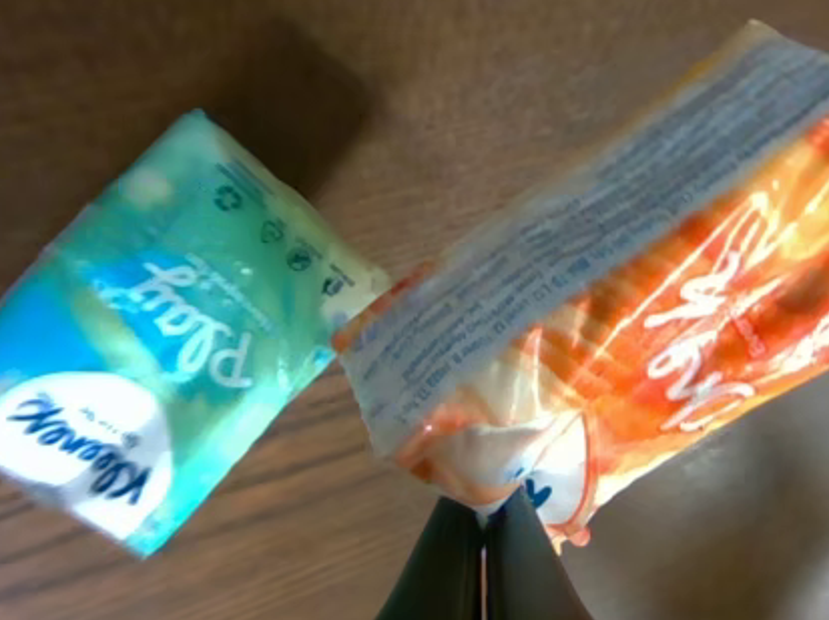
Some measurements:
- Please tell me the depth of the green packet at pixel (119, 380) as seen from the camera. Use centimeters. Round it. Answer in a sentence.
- Along the camera's viewing axis, the green packet at pixel (119, 380) is 12 cm out.
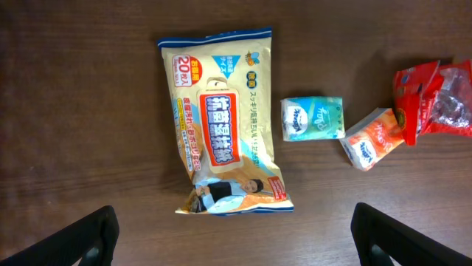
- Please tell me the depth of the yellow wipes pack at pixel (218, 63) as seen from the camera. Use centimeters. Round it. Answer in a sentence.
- Along the camera's viewing axis, the yellow wipes pack at pixel (218, 63) is 28 cm out.
